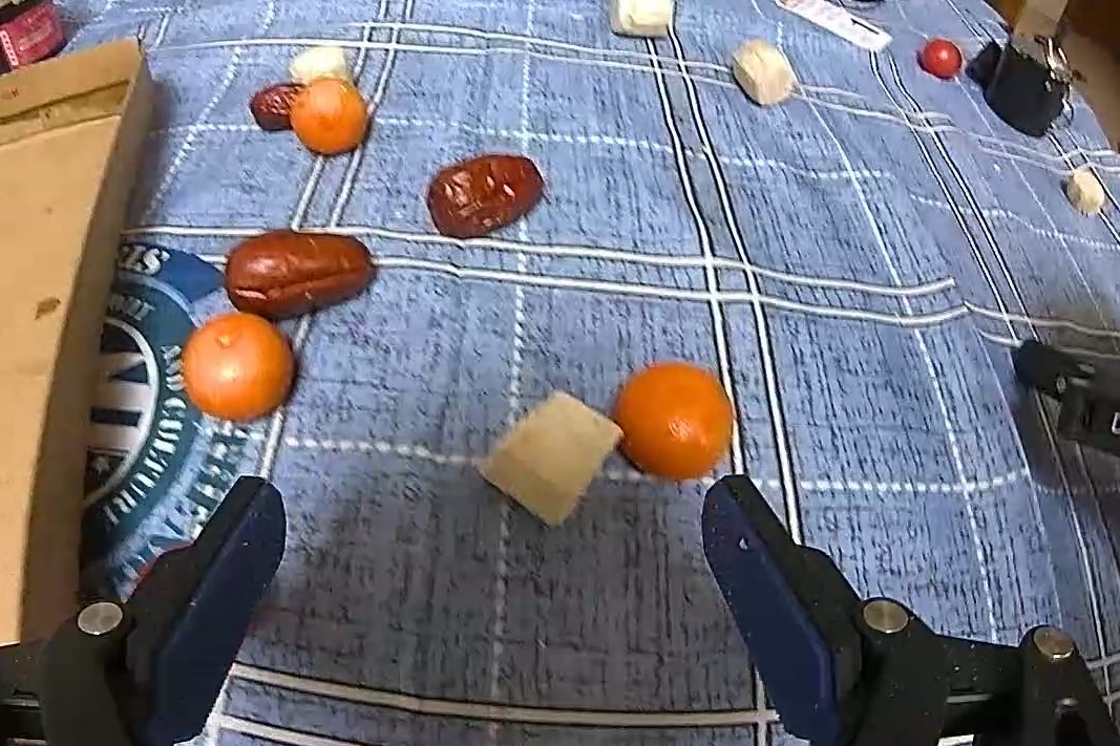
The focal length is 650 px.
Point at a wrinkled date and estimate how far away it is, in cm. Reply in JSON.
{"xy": [484, 193], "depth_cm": 22.4}
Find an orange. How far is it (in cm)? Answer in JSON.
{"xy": [674, 420], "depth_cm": 16.5}
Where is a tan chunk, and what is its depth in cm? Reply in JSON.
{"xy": [552, 454], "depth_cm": 15.2}
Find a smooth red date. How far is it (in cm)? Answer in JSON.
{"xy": [299, 272], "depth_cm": 19.6}
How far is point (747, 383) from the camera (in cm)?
20.0
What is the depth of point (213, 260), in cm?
22.6
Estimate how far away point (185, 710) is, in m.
0.06
